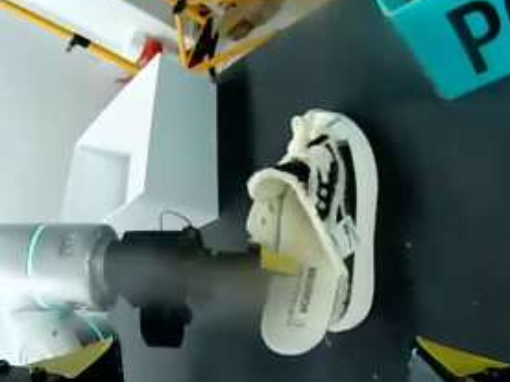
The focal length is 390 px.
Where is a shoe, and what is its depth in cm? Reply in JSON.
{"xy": [313, 211], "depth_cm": 36.6}
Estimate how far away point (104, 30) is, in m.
2.059
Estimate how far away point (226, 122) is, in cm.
68.6
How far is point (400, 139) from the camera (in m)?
0.435
